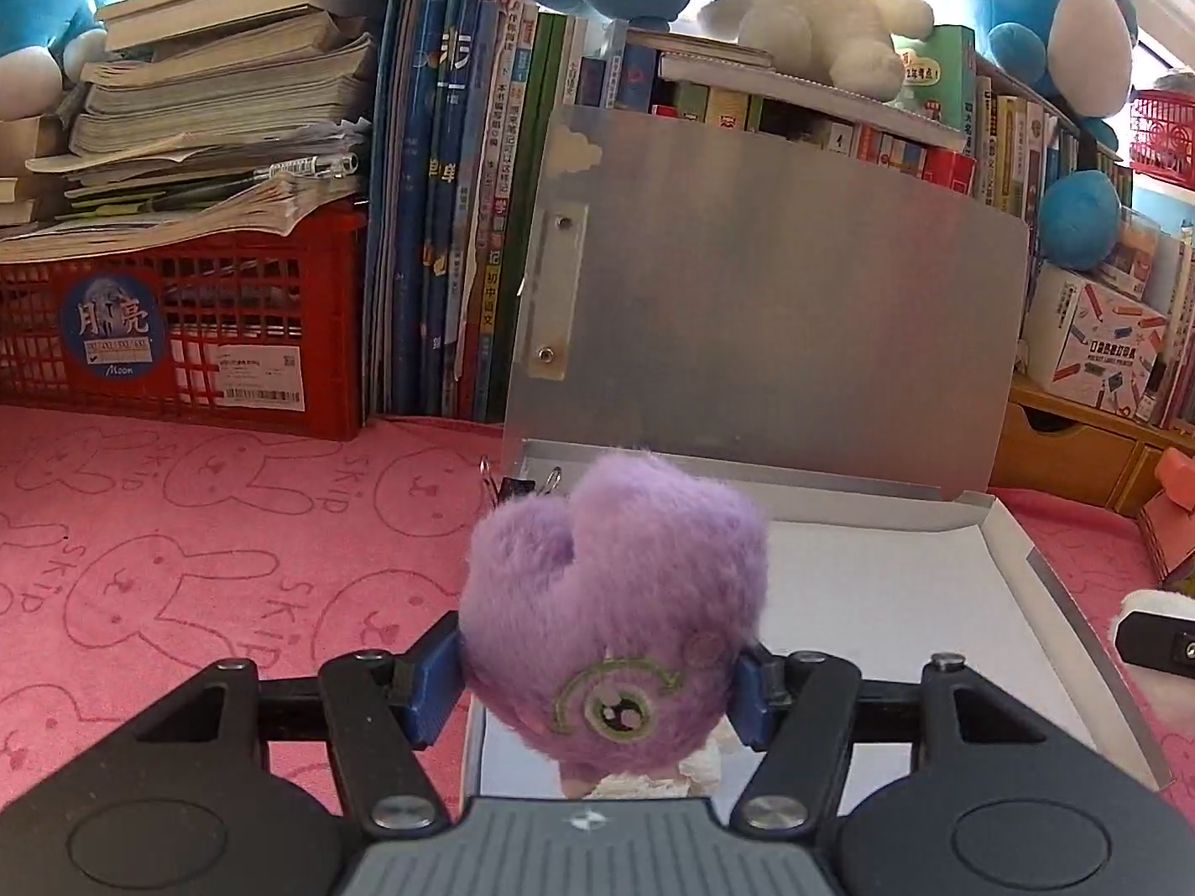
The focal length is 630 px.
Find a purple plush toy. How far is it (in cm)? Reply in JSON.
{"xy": [618, 616], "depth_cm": 11.6}
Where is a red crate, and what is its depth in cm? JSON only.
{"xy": [164, 322], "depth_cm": 32.1}
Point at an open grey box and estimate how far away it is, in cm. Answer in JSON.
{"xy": [1096, 649], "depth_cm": 23.1}
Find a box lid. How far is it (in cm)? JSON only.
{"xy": [769, 305], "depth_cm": 34.7}
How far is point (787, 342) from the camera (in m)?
0.353
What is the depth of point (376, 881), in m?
0.048
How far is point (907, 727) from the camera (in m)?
0.089
